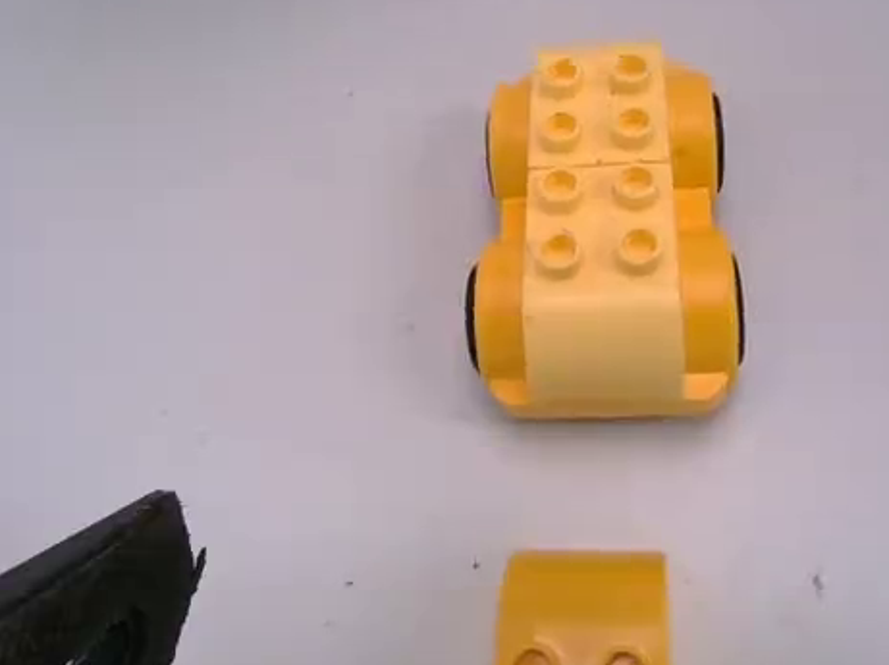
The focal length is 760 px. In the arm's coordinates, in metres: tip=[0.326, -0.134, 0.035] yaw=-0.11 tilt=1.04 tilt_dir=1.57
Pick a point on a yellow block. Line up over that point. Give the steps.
Yellow block: at (583, 637)
Going straight down, the gripper lands at: (611, 595)
Offset right in the image ≈ -0.005 m
Offset up in the image ≈ -0.008 m
Image right, in the arm's axes = (cos(yaw), sin(yaw)) = (cos(-0.11), sin(-0.11)) = (0.994, -0.110)
Image up, in the arm's axes = (-sin(yaw), cos(yaw)) = (0.110, 0.994)
Move = offset right × image right + offset up × image up = -0.005 × (0.994, -0.110) + (-0.008) × (0.110, 0.994) = (-0.006, -0.007) m
Target = tip + move = (0.326, -0.134) + (-0.006, -0.007) = (0.320, -0.141) m
Distance to move = √((-0.006)² + (-0.007)²) = 0.009 m
Lined up before the move (within 0.02 m)? 0.009 < 0.02, so yes
